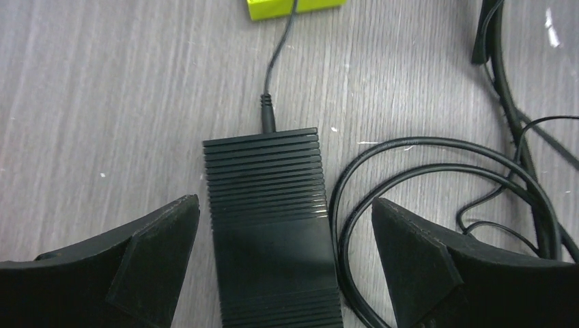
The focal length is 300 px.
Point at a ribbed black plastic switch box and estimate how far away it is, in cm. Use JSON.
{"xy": [272, 242], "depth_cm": 15.9}
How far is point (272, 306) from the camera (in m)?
0.156
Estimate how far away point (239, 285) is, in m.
0.156
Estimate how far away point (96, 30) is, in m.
0.196
